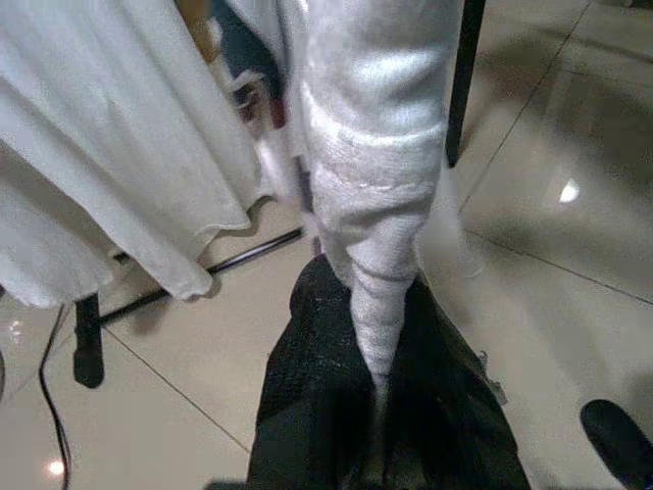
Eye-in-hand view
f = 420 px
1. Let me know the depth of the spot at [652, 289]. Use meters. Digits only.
0.704
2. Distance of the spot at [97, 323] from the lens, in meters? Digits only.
0.838
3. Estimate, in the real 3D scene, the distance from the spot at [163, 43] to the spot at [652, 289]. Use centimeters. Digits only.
88.6
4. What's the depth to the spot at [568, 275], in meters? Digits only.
0.745
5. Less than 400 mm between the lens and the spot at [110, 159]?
Nope
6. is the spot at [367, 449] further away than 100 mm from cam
Nope
